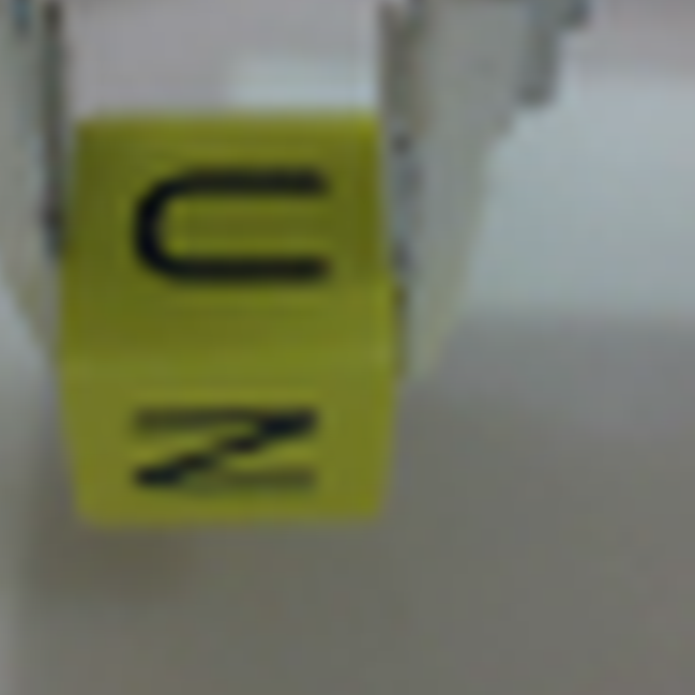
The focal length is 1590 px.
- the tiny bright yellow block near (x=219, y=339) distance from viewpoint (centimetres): 17.0
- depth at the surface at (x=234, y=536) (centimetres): 20.5
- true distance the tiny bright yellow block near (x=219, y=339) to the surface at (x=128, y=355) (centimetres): 1.0
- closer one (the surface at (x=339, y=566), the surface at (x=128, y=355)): surface at (x=128, y=355)
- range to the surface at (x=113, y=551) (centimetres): 20.3
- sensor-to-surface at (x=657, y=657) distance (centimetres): 19.9
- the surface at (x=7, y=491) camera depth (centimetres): 20.7
